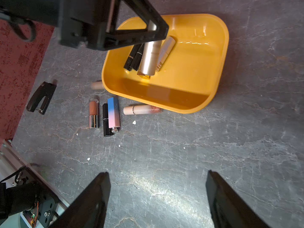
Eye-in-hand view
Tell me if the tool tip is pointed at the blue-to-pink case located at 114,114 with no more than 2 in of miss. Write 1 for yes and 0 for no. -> 0
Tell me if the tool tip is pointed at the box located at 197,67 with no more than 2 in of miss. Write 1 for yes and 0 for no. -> 0
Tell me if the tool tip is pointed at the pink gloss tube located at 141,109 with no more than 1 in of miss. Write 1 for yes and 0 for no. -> 0
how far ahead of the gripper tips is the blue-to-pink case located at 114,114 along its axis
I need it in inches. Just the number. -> 9.0
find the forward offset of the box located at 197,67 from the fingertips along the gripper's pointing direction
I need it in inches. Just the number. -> 9.0
